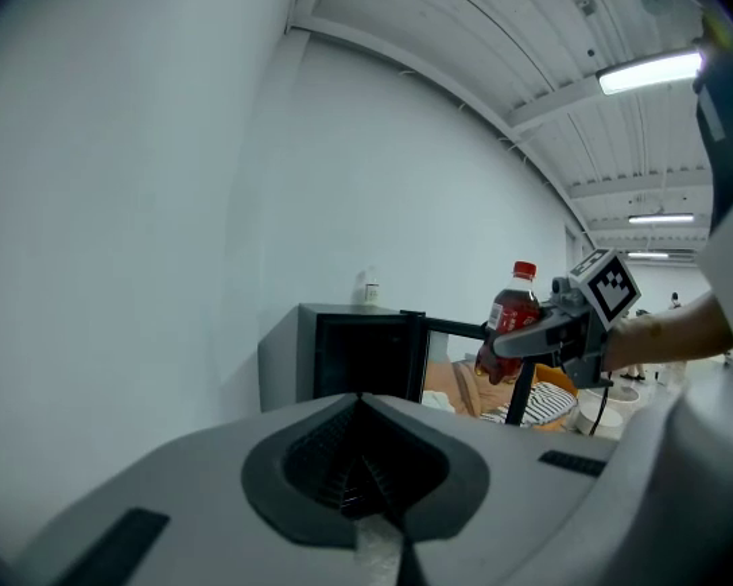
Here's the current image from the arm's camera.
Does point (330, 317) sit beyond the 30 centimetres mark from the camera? yes
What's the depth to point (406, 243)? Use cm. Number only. 112.3
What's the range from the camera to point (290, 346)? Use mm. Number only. 872
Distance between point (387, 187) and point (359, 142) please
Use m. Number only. 0.299
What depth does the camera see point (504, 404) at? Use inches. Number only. 46.2
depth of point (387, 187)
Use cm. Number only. 105.3
